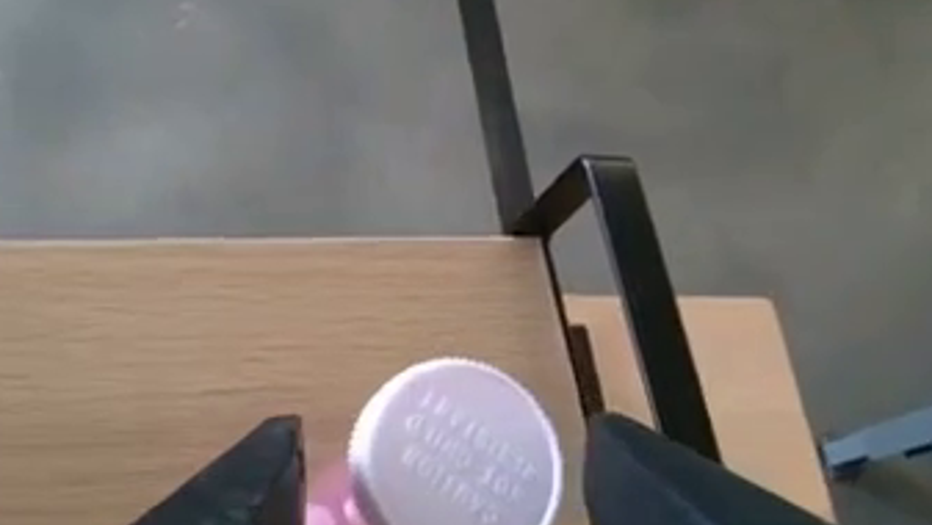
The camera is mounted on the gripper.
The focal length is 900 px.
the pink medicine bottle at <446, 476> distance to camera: 11 cm
